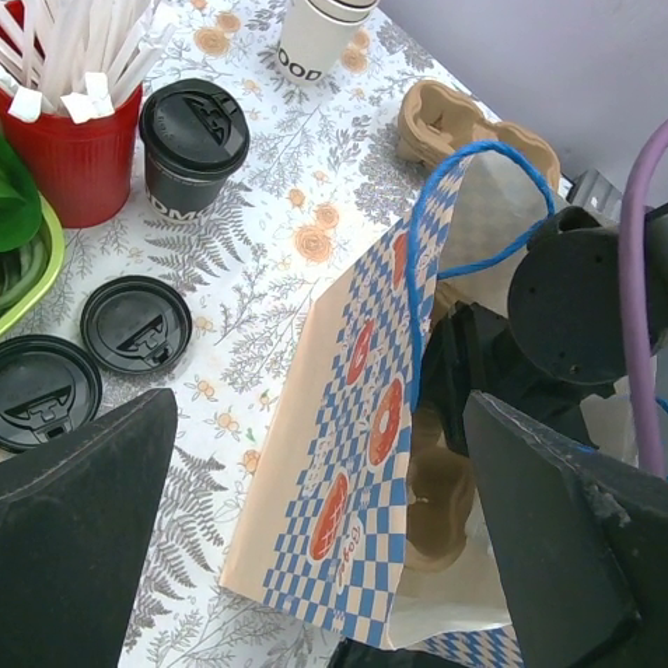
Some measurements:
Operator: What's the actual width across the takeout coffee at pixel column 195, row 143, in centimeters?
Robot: 8.7 centimeters
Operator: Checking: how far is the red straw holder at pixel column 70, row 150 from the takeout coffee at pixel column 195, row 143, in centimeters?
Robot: 9.4 centimeters
